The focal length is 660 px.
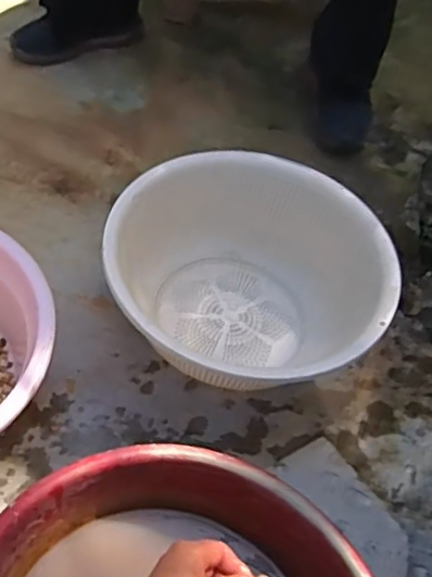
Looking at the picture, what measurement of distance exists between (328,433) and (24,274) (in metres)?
0.45

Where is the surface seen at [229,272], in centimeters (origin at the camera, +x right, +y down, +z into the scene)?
(1.6, -2.1, 101.8)

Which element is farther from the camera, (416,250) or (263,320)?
(416,250)

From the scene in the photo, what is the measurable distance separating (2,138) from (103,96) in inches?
8.19

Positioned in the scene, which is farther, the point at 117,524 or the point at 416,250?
the point at 416,250

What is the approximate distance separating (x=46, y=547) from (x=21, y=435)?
18.8 centimetres

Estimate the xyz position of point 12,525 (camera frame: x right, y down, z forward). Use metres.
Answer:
(-0.192, 0.225, 0.589)

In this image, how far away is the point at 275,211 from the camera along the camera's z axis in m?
0.98

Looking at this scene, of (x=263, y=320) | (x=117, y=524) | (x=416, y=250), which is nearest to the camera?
(x=117, y=524)

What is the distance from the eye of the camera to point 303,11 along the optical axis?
4.696ft

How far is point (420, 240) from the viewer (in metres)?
1.19

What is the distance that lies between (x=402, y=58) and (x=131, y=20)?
0.54 m

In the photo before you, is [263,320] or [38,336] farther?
[263,320]

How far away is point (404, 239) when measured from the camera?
46.43 inches

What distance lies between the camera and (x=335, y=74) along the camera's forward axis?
3.877 ft

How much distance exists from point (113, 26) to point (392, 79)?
0.54 m

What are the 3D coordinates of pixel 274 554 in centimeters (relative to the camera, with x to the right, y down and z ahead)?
(5.7, 27.1, 66.0)

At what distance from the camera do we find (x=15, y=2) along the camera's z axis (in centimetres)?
140.6

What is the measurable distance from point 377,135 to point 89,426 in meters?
0.76

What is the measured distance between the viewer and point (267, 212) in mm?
983

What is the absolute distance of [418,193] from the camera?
120.5 centimetres

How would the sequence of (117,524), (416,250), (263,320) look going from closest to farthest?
1. (117,524)
2. (263,320)
3. (416,250)

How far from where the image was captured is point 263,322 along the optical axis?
3.173 ft
